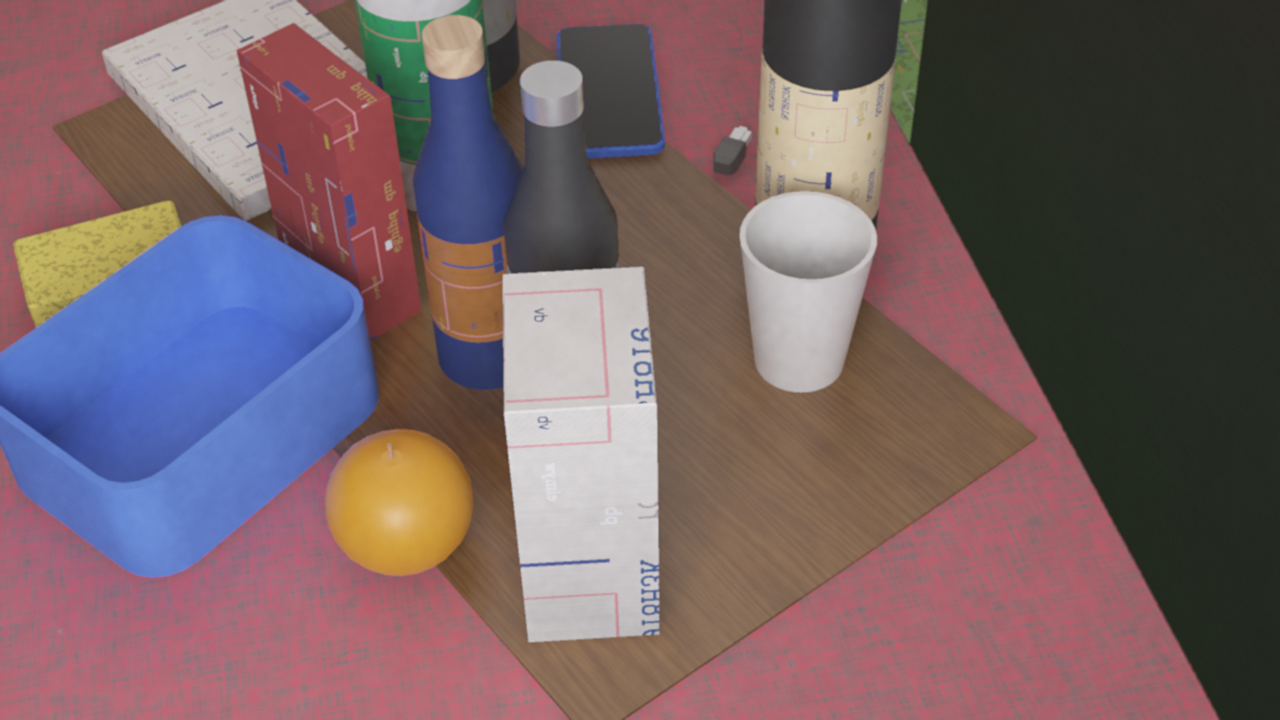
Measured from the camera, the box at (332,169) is 96 centimeters away.
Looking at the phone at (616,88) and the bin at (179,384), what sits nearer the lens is the bin.
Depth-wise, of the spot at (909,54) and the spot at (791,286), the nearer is the spot at (791,286).
